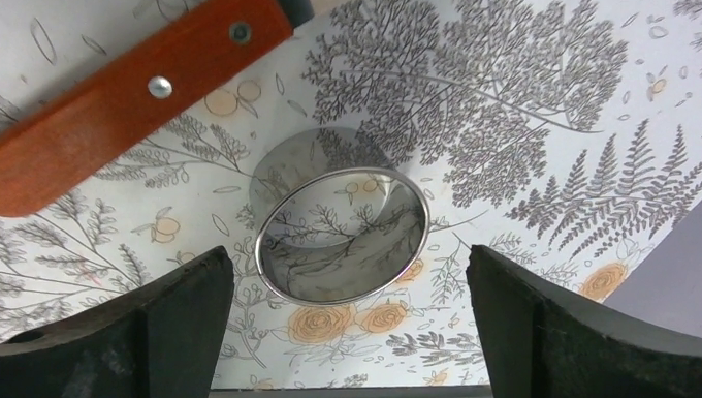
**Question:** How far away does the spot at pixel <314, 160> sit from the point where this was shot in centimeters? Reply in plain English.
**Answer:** Close to 16.8 centimetres.

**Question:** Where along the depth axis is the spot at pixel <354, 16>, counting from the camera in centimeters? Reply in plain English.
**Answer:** Close to 15.9 centimetres.

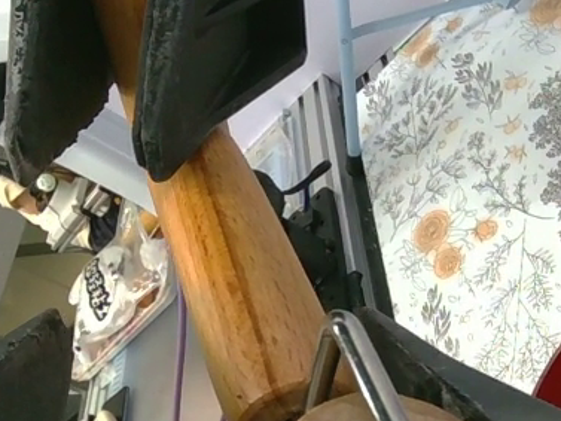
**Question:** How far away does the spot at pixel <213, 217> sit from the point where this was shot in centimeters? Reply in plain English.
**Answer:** Close to 13.3 centimetres.

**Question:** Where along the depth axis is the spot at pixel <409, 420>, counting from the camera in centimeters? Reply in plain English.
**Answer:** Close to 8.0 centimetres.

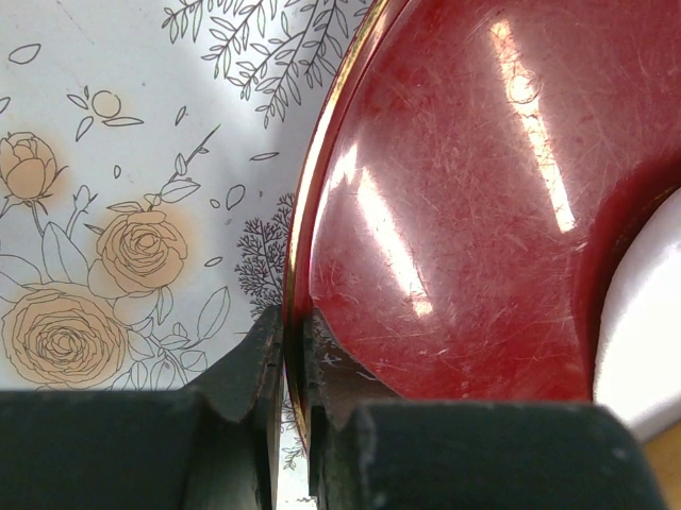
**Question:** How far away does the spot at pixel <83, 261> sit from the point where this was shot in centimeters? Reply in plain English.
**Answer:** Close to 13.5 centimetres.

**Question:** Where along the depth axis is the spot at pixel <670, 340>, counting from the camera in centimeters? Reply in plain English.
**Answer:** Close to 17.0 centimetres.

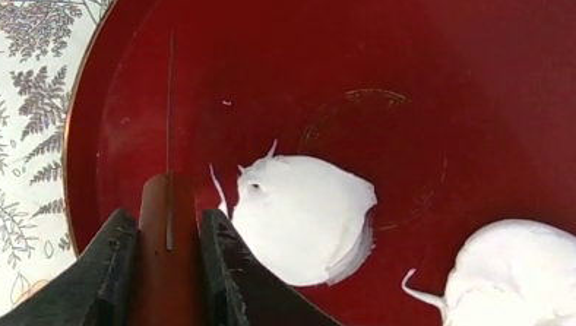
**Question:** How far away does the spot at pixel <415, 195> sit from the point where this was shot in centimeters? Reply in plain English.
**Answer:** Close to 32.1 centimetres.

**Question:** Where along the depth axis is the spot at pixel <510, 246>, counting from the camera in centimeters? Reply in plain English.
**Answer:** Close to 29.9 centimetres.

